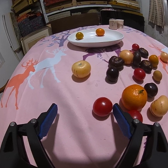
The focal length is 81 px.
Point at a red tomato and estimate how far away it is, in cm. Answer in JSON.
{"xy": [102, 106], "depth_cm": 11.0}
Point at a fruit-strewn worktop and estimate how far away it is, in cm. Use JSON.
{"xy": [66, 91], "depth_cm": 15.7}
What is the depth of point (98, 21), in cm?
110.9
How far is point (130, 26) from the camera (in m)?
1.111
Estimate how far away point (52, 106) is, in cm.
10.3
